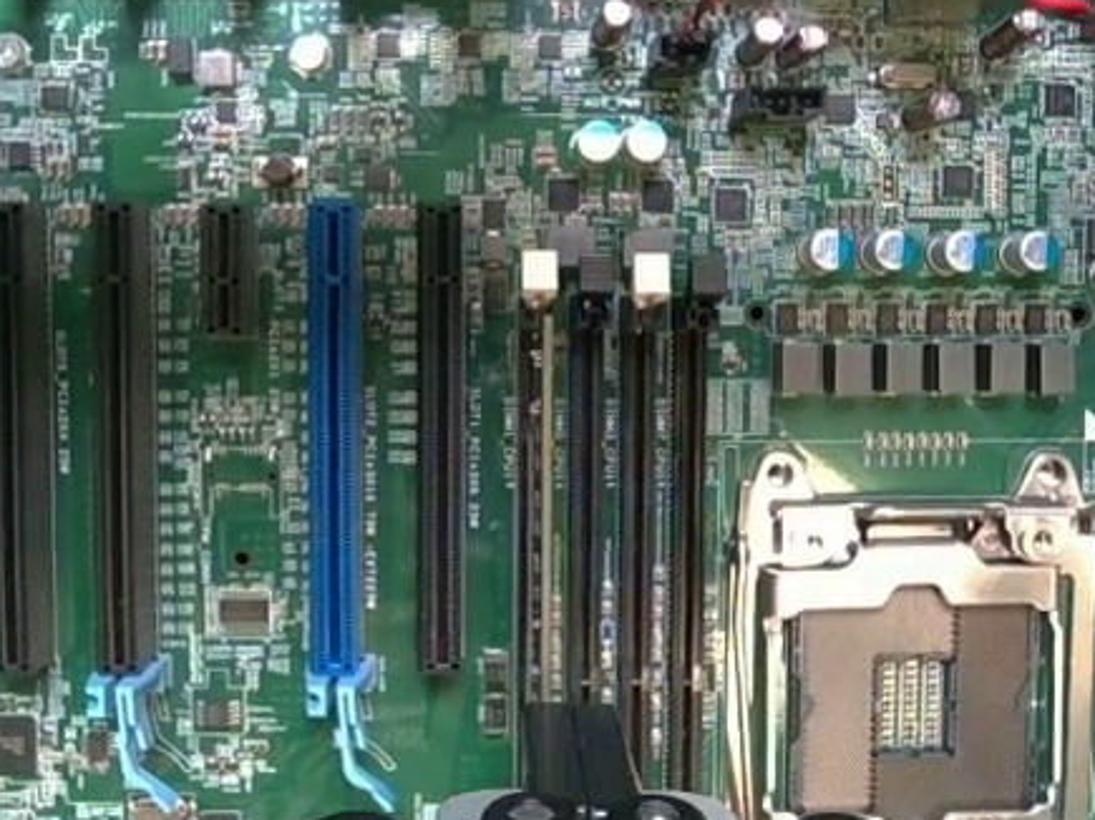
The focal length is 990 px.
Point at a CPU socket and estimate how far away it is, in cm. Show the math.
Position in the image: (930, 627)
Opposite edges: (760, 672), (1094, 670)
Size in pixels = √((1094 - 760)² + (672 - 670)²) = 334 px
Real size ≈ 7.1 cm
Distance from the camera = focal length × real size / size in pixels = 990 × 7.1 / 334 = 21.0 cm
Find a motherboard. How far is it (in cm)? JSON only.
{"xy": [268, 388], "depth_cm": 19.6}
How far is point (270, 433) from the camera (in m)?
0.197
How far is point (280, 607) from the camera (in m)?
0.198
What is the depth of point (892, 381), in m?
0.194
